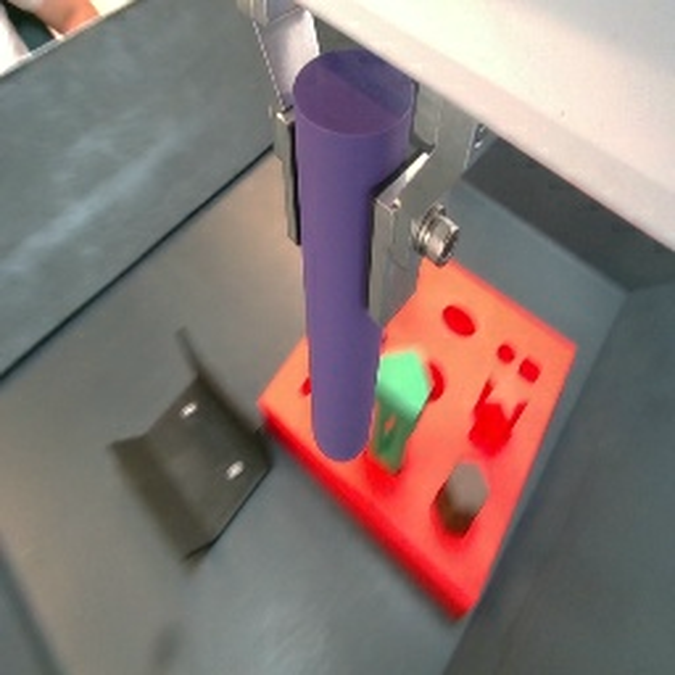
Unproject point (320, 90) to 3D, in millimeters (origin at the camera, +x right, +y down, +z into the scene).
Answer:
(-3, -51, 114)

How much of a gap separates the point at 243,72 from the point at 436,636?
60.0cm

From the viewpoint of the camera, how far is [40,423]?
0.447 metres

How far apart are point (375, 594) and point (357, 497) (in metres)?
0.071

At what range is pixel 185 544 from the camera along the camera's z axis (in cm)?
36.1

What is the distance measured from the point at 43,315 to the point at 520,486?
1.770 feet

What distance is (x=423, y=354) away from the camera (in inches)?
16.47

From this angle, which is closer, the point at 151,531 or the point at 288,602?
the point at 288,602

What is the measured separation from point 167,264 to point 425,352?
13.54 inches

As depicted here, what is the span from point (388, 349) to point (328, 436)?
0.230m

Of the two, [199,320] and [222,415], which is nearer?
[222,415]

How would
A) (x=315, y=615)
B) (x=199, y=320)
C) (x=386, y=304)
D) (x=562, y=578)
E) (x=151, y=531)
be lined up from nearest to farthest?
(x=386, y=304) < (x=562, y=578) < (x=315, y=615) < (x=151, y=531) < (x=199, y=320)

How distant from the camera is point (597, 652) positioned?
0.922ft

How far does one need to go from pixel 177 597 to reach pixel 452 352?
315 mm

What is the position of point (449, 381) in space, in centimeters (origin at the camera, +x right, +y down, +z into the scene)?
(11.8, 3.2, 40.5)

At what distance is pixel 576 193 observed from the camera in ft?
1.631

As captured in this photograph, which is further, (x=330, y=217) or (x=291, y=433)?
(x=291, y=433)

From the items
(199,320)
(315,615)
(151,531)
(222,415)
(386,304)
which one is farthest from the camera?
(199,320)

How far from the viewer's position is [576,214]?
1.667 feet

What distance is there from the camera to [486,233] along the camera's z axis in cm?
55.5

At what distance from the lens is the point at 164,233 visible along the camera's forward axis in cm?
55.6

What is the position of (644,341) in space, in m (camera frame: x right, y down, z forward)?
(0.336, 0.003, 0.434)

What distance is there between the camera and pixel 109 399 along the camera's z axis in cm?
45.8
